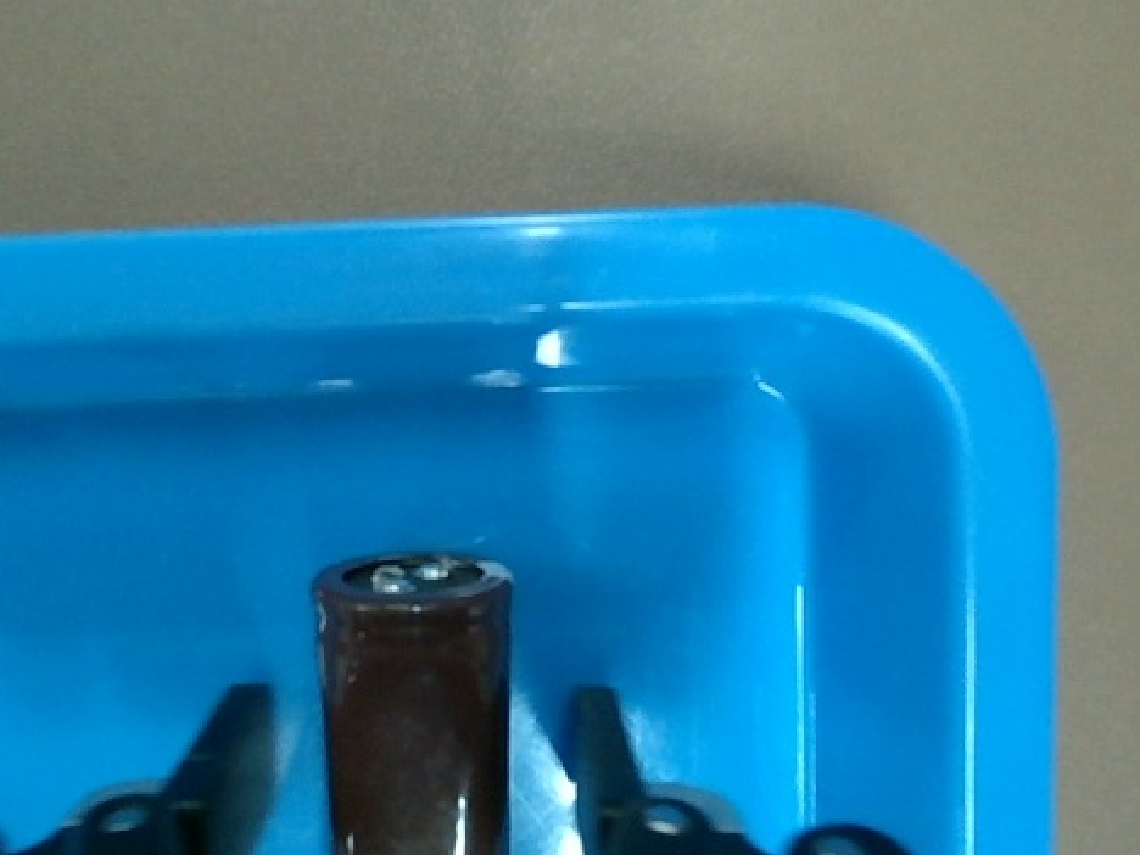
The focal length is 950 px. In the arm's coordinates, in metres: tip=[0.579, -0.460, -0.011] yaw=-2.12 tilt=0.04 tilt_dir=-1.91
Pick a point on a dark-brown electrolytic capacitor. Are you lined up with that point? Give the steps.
Dark-brown electrolytic capacitor: pixel (412, 756)
Where the gripper would land: (418, 769)
Error right in the image: about 0.002 m
Error up in the image: about 0.019 m
Image right, in the arm's axes = (cos(yaw), sin(yaw)) = (cos(-2.12), sin(-2.12)) = (-0.522, -0.853)
Image up, in the arm's axes = (-sin(yaw), cos(yaw)) = (0.853, -0.522)
Move = error right * image right + error up * image up = 0.002 * (-0.522, -0.853) + 0.019 * (0.853, -0.522) = (0.015, -0.012) m
New position = tip + move = (0.579, -0.460) + (0.015, -0.012) = (0.594, -0.472) m
Distance to move = sqrt(0.015^2 + (-0.012)^2) = 0.019 m
Lined up (within 0.02 m)? 0.019 < 0.02, so yes
